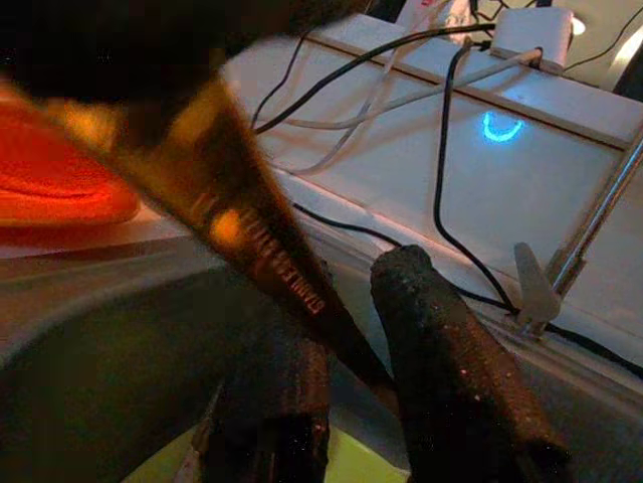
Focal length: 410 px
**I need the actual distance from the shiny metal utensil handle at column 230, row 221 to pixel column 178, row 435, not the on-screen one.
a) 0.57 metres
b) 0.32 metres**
b

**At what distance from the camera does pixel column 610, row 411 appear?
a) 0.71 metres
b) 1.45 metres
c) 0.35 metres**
c

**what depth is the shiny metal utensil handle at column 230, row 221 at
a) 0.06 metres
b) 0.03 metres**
a

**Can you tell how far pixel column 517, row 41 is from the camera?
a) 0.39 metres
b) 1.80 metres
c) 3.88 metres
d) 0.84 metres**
a

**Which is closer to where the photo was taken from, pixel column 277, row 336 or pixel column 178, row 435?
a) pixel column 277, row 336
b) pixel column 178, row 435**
a

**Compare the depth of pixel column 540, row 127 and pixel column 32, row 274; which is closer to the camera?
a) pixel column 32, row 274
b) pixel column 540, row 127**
a

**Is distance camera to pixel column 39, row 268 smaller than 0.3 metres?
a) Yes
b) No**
a

